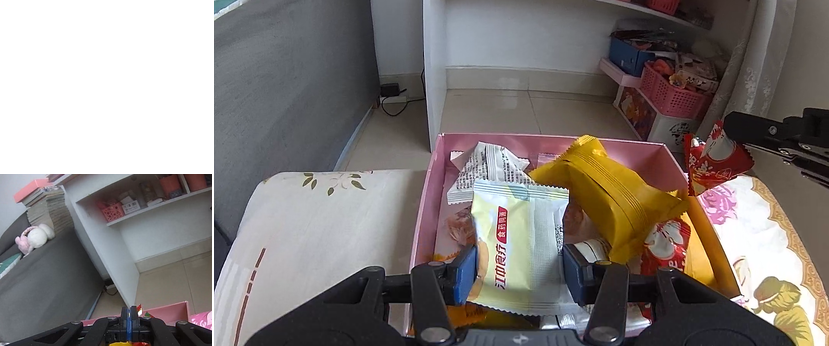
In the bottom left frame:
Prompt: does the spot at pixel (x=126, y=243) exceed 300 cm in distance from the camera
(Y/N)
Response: N

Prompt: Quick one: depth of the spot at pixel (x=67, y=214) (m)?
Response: 1.060 m

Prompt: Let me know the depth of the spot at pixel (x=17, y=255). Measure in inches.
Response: 33.9 in

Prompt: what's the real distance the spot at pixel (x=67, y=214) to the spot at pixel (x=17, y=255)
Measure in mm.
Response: 416 mm

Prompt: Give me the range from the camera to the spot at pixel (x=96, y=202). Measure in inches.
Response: 34.1 in

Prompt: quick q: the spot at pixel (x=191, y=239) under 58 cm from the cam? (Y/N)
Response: N

